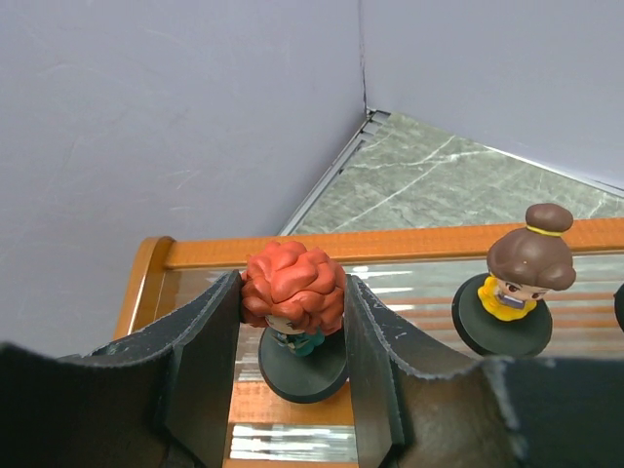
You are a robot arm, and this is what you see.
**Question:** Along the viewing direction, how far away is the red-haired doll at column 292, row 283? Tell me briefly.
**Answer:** Somewhere near 132 millimetres.

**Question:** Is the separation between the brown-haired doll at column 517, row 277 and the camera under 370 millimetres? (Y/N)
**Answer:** Y

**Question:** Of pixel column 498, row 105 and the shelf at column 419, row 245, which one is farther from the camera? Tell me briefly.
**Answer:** Pixel column 498, row 105 is the more distant one.

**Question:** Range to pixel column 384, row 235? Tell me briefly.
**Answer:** The camera is 225 millimetres from pixel column 384, row 235.

